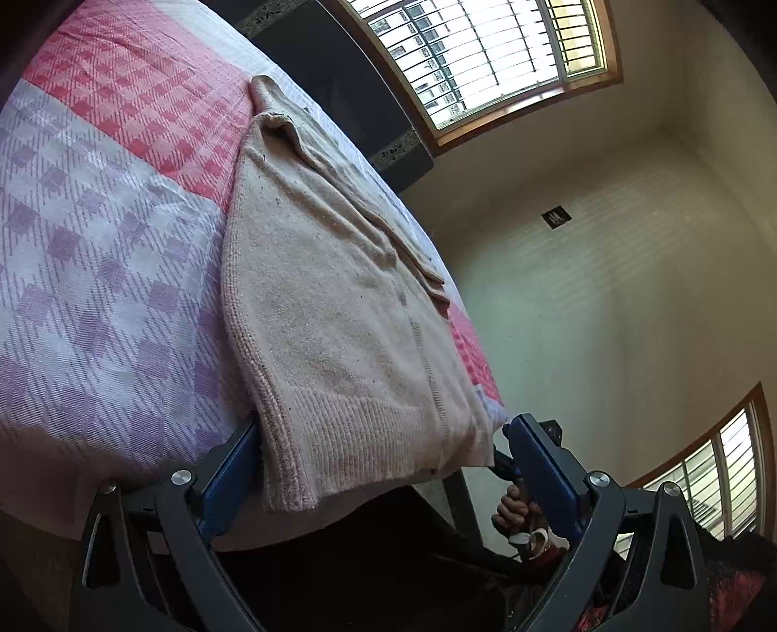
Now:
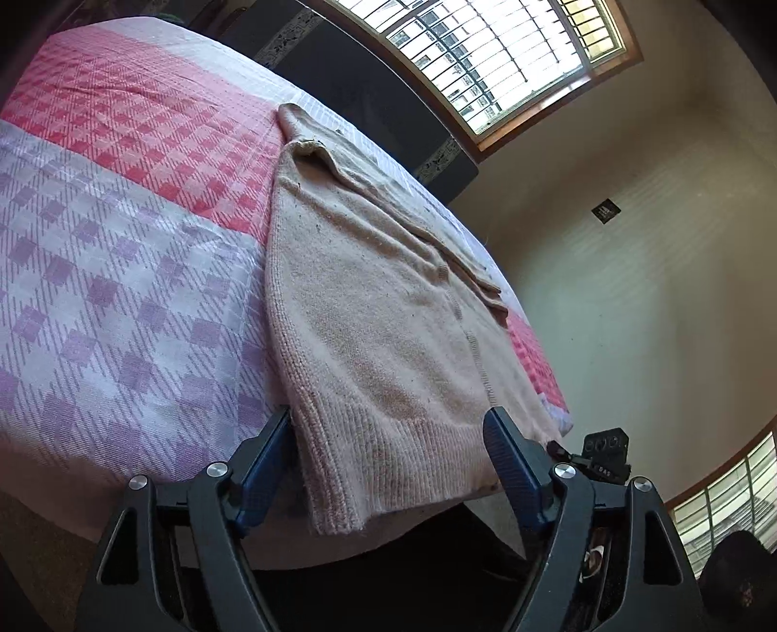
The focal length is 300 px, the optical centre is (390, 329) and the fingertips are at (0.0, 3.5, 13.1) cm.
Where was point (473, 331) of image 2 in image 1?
[417, 318]
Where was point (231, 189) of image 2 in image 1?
[198, 153]
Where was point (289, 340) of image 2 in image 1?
[241, 312]
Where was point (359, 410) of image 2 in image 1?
[308, 386]
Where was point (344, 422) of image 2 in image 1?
[294, 397]
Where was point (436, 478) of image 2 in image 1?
[380, 457]
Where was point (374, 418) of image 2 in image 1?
[323, 395]
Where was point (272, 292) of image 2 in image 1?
[228, 261]
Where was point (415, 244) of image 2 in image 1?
[367, 228]
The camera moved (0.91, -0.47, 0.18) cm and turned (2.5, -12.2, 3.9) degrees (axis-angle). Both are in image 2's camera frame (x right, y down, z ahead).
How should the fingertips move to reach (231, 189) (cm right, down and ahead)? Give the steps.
Match in image 1: (198, 153)
Lens distortion: too large to triangulate
Depth by eye ≈ 16.5 cm
Right of the camera ≈ -10.7 cm
Down from the camera ≈ -9.4 cm
Offset = (right, down, depth) − fingertips = (-10.7, -9.4, 16.5) − (0.0, 3.5, 13.1) = (-10.7, -12.9, 3.4) cm
Is that point where the fingertips would close? no
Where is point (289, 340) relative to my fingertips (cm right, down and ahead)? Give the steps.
Match in image 1: (241, 312)
Lens distortion: too large to triangulate
Depth by eye ≈ 12.9 cm
Right of the camera ≈ -4.5 cm
Down from the camera ≈ 0.5 cm
Offset = (right, down, depth) − fingertips = (-4.5, 0.5, 12.9) − (0.0, 3.5, 13.1) = (-4.5, -3.0, -0.2) cm
Is that point where the fingertips would close? no
